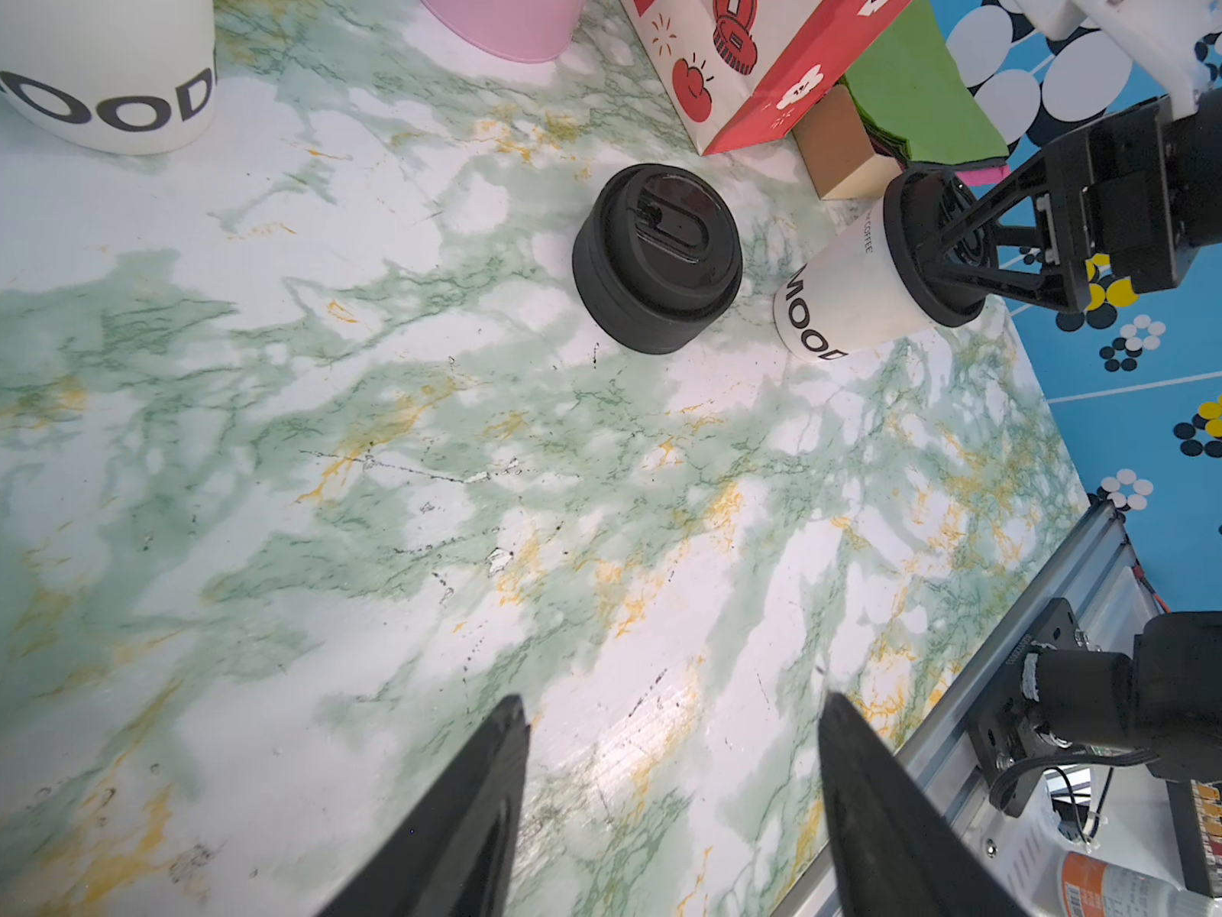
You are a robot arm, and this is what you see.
1. Suppose the white paper cup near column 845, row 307 and the black lid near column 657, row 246 switched positions. On which side of the black lid would the white paper cup then be, left or right?
left
2. When adding a border on one side to centre the white paper cup, which side gets the border, left or right?
right
